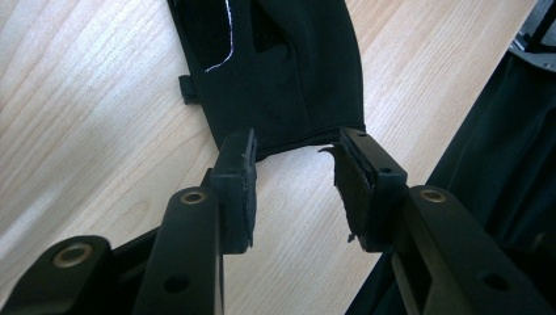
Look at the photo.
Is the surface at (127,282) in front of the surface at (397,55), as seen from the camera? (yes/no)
Yes.
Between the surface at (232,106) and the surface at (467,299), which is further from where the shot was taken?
surface at (232,106)
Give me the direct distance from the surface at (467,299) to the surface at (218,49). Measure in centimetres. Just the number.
14.1
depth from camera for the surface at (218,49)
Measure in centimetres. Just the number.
14.6
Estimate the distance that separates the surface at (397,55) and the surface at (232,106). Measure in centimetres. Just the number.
11.5
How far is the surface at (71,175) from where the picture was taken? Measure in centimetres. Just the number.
13.5
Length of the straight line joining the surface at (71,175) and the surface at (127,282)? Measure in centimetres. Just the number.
9.9
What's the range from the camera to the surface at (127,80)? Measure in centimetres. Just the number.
14.4
